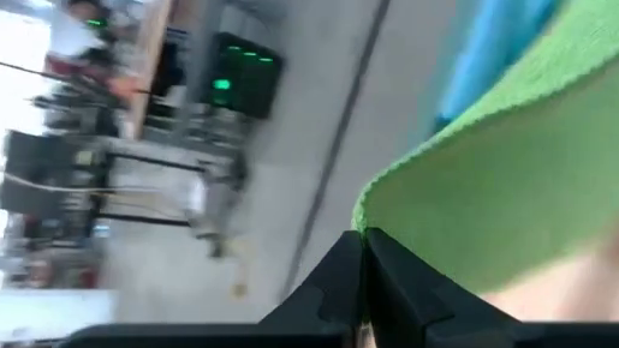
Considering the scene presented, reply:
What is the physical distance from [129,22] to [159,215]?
150.7 cm

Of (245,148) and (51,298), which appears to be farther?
(51,298)

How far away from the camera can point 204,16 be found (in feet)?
7.382

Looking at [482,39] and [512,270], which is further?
[482,39]

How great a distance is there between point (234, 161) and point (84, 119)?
1196 millimetres

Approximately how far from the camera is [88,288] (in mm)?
3463

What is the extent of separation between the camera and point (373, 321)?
90 millimetres

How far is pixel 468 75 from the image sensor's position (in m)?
0.400

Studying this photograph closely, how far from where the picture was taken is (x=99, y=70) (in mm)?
2833

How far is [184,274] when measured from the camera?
3048 millimetres

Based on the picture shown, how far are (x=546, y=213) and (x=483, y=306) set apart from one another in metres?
0.140

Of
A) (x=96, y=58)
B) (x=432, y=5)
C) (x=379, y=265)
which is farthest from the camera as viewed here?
(x=96, y=58)

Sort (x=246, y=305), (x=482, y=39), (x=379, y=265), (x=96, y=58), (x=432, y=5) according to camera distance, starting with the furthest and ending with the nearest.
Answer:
(x=96, y=58) > (x=246, y=305) > (x=432, y=5) > (x=482, y=39) > (x=379, y=265)

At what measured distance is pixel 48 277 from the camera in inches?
133.22

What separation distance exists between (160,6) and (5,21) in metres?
1.760

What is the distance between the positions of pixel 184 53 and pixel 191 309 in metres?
1.832

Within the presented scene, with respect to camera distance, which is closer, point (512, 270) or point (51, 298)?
point (512, 270)

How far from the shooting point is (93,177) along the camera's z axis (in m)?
3.010

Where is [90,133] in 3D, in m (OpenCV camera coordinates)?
(-1.617, -0.297, 2.929)

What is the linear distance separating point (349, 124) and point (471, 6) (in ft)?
4.777

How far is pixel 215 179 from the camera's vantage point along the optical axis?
2.771 meters

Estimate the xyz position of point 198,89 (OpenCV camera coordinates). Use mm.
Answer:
(-649, -498, 2321)

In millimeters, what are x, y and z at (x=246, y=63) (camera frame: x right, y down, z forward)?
(-374, -668, 2363)
